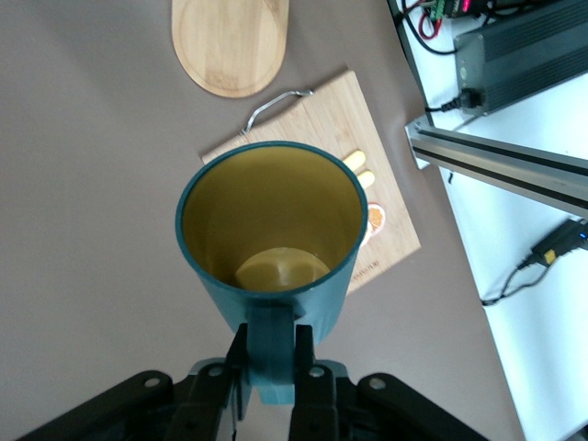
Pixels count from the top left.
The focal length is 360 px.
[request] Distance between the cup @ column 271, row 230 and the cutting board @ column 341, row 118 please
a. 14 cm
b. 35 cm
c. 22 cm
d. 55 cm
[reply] b
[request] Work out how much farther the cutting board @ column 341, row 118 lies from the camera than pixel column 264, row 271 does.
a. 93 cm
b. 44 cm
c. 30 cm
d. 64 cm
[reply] c
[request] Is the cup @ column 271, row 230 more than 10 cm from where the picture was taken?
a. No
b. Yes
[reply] b
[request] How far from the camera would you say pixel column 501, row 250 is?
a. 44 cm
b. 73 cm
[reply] b
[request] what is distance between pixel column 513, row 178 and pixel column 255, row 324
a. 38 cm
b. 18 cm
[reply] a
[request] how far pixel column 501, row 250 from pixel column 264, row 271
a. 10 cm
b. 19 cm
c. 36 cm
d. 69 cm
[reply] d
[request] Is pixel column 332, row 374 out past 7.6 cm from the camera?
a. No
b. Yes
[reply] b
